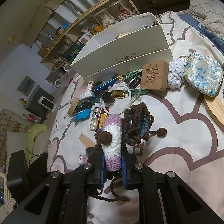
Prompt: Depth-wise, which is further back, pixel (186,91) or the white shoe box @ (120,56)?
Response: white shoe box @ (120,56)

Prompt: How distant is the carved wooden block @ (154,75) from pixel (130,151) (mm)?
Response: 158

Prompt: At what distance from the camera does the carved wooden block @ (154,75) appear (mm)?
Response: 199

